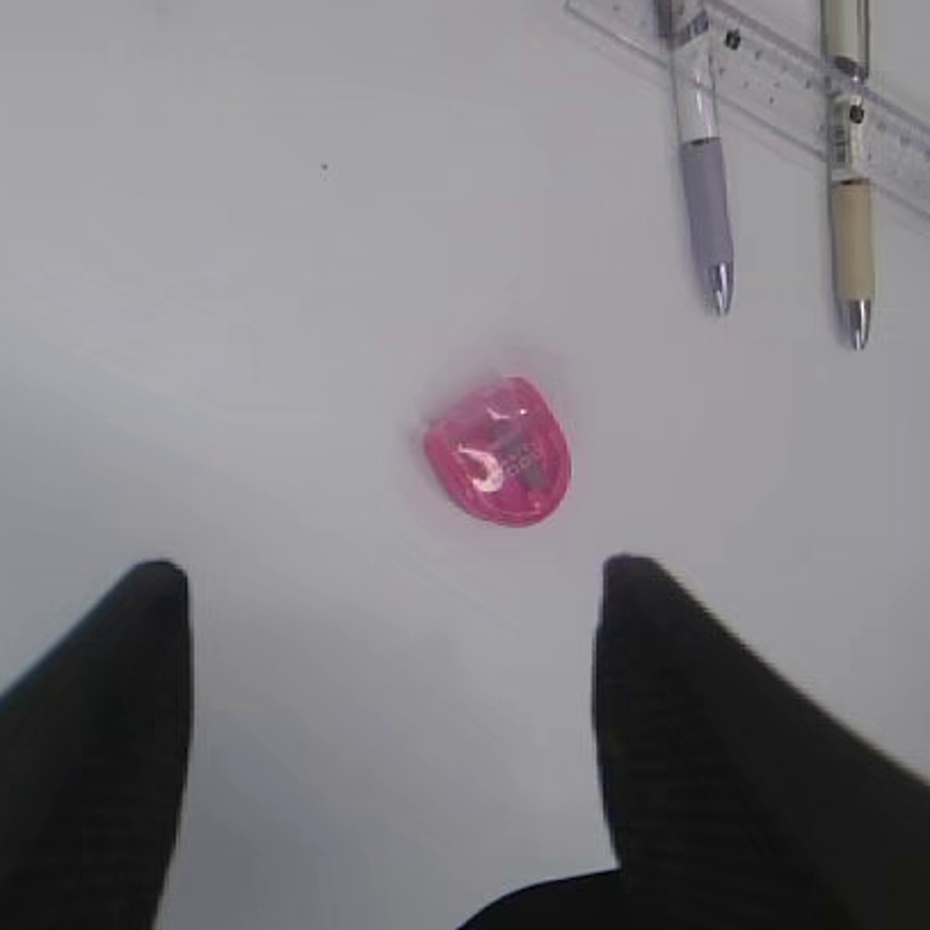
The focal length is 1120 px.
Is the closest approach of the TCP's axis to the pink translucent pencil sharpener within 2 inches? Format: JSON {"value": false}
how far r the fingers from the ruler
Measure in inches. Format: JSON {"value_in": 11.8}
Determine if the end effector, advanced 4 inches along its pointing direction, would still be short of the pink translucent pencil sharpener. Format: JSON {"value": true}
